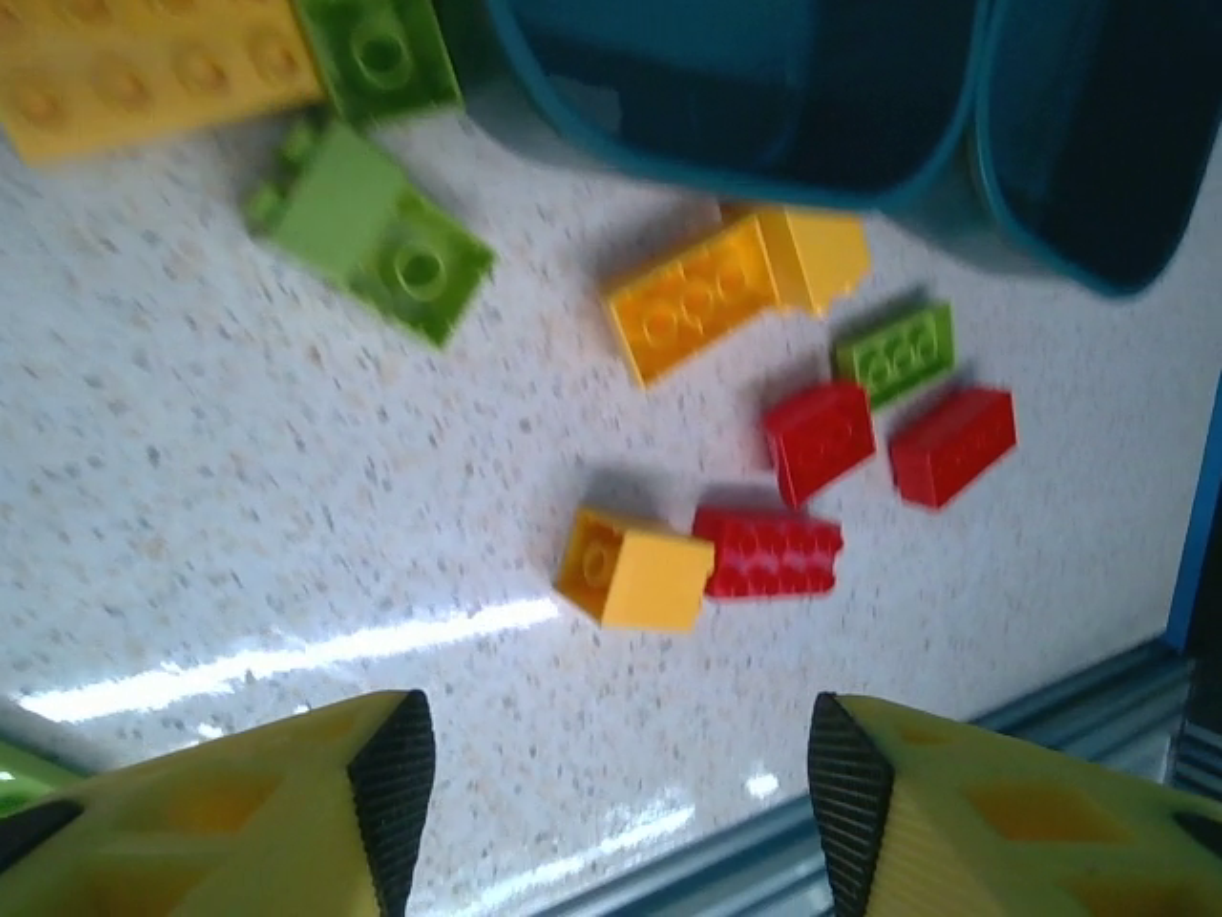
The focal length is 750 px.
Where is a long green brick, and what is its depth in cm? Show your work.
Pixel: (379, 52)
Edges: (318, 67), (440, 36)
Span in pixels = √((440 − 318)² + (67 − 36)²) = 126 px
Real span ≈ 3.0 cm
Distance = focal length × real span ÷ span in pixels = 750 × 3.0 ÷ 126 = 17.9 cm
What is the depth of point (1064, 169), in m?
0.349
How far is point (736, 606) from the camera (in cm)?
30.9
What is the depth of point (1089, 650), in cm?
49.9
